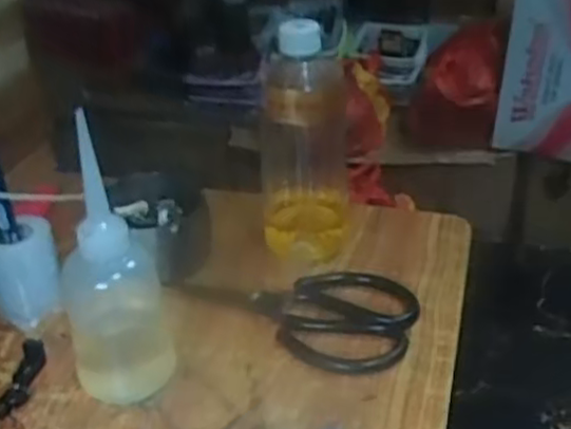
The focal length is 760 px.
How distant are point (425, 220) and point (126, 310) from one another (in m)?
0.284

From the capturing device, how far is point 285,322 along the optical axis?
55.4cm

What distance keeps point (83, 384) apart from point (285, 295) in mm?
160

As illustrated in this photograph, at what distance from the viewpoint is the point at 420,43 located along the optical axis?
2406 millimetres

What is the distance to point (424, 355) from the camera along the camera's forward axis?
52.1 centimetres

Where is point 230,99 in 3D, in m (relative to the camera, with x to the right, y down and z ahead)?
(-0.155, -0.324, 2.162)

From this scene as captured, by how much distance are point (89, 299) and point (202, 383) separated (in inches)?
3.67

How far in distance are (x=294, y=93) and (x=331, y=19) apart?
1822 mm

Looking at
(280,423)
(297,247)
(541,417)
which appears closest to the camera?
(280,423)

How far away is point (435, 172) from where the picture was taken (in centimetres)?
185.8

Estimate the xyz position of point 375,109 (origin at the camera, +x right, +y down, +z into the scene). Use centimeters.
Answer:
(22.5, -26.4, 191.0)

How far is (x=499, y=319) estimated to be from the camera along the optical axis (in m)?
1.679

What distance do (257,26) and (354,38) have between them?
0.400 meters

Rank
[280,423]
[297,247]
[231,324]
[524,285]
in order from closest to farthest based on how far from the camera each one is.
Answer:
[280,423] → [231,324] → [297,247] → [524,285]

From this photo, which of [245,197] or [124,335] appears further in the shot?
[245,197]

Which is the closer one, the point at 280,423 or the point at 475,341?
the point at 280,423

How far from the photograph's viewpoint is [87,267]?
46.2 cm

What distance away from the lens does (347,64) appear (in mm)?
1909

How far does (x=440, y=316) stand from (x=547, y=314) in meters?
1.239

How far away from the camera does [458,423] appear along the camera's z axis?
1.414 meters

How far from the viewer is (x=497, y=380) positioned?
1519 millimetres

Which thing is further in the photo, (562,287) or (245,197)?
(562,287)

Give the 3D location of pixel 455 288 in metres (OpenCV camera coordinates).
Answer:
(0.130, 0.057, 0.580)
